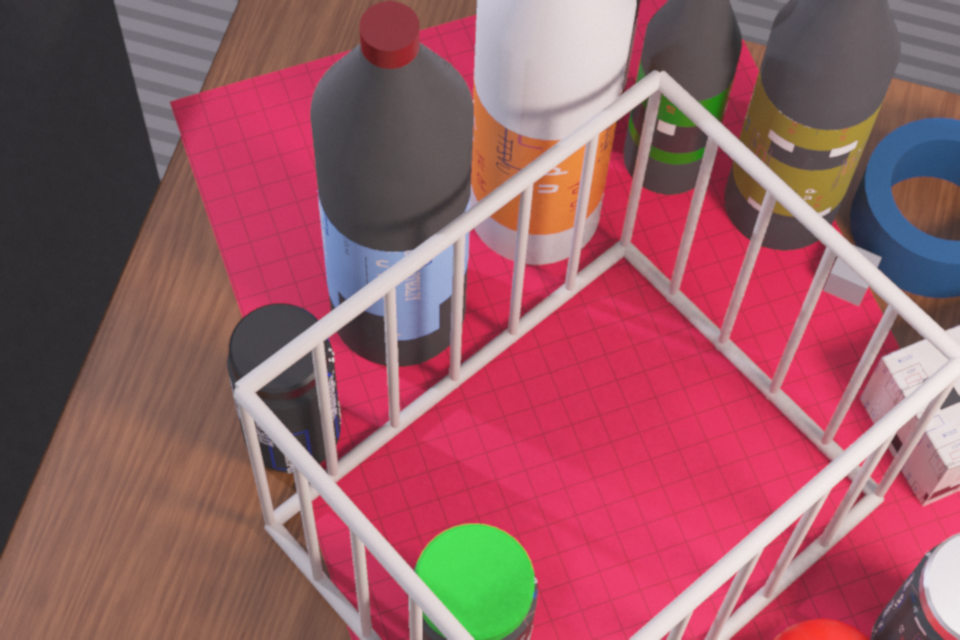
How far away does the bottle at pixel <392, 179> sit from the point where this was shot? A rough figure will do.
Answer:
96 cm
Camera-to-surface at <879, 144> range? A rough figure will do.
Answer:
120 cm
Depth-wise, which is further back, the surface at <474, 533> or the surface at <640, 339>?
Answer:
the surface at <640, 339>
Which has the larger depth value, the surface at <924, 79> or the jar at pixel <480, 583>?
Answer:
the surface at <924, 79>
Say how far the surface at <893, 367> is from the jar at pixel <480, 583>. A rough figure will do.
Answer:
30 cm
